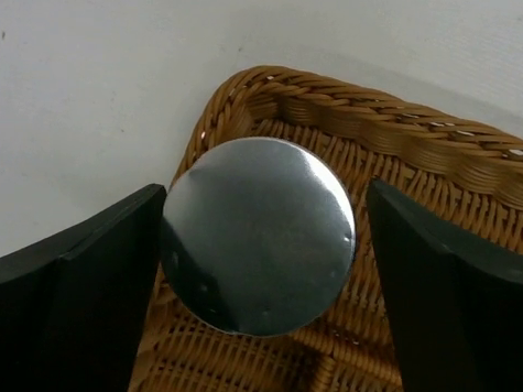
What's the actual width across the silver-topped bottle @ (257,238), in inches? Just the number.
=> 2.2
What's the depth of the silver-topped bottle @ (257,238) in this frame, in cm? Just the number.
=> 12.3
